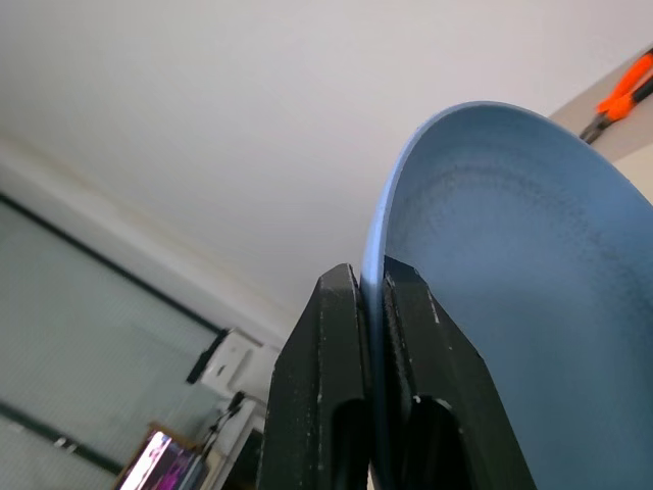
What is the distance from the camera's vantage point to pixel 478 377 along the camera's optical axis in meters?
0.062

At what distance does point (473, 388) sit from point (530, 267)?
0.122 metres

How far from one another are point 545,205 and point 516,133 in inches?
1.48

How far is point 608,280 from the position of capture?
0.184 metres

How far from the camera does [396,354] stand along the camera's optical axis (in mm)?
65

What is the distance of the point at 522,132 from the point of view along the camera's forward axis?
6.20 inches

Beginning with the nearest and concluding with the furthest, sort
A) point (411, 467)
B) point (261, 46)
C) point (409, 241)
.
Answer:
point (411, 467)
point (409, 241)
point (261, 46)

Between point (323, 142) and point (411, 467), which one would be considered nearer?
point (411, 467)

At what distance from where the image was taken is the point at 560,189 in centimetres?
17.5

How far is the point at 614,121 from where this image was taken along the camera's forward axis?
48.2 centimetres

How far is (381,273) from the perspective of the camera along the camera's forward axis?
0.256 feet

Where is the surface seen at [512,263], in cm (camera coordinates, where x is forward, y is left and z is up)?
(16.1, -7.7, -0.8)

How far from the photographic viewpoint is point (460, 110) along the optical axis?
132mm

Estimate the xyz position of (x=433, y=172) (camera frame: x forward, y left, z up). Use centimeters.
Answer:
(13.6, -3.8, 2.4)

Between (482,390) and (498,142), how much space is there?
120 mm

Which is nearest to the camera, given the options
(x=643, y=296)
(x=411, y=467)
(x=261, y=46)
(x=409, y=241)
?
(x=411, y=467)

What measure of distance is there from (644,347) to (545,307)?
5.1cm

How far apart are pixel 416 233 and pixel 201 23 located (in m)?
0.833

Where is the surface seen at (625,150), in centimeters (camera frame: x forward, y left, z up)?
(42.2, -32.3, 10.0)

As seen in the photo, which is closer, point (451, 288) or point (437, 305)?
point (437, 305)

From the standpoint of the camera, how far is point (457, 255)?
0.145m
